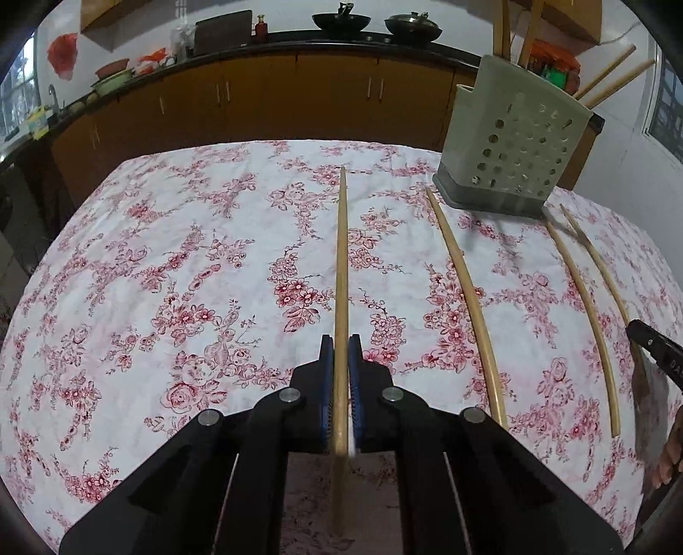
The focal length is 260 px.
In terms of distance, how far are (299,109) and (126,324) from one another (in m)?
1.32

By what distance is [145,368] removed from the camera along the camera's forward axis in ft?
0.37

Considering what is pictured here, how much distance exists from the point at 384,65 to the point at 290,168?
3.759ft

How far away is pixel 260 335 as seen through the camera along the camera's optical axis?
134 millimetres

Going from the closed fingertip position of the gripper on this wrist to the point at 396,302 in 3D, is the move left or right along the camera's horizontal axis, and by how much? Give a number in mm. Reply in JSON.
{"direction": "right", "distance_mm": 33}

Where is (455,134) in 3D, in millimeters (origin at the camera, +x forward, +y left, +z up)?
(194, -102, 127)

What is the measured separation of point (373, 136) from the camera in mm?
1238

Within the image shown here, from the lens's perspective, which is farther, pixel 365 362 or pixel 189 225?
pixel 189 225

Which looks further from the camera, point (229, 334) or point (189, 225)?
point (189, 225)

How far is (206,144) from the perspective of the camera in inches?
48.61

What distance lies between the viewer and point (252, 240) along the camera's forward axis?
0.18m

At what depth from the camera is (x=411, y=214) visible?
0.21 metres

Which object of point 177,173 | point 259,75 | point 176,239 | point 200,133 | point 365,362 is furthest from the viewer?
point 200,133

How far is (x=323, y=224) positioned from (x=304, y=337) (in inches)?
3.60

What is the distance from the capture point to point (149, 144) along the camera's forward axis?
1.17m

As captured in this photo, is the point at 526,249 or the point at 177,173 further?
the point at 177,173

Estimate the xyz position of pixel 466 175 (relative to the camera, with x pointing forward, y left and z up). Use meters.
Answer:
(0.199, -0.109, 0.088)

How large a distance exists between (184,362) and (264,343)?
0.153 ft

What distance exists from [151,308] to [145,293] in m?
0.02

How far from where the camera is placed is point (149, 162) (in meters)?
0.27

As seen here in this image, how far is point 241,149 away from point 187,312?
8.97 inches

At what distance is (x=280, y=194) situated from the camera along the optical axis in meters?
0.22

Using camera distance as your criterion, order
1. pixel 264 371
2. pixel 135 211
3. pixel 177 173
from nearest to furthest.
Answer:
1. pixel 264 371
2. pixel 135 211
3. pixel 177 173

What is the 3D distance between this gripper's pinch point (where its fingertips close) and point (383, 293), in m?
0.04

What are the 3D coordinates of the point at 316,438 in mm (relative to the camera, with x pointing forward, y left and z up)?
(61, 6, -43)

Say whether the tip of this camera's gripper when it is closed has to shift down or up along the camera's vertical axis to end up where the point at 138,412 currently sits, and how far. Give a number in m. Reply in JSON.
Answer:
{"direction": "down", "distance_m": 0.037}

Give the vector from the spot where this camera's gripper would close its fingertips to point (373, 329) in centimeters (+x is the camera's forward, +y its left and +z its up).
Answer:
(1.0, -1.8, 0.6)
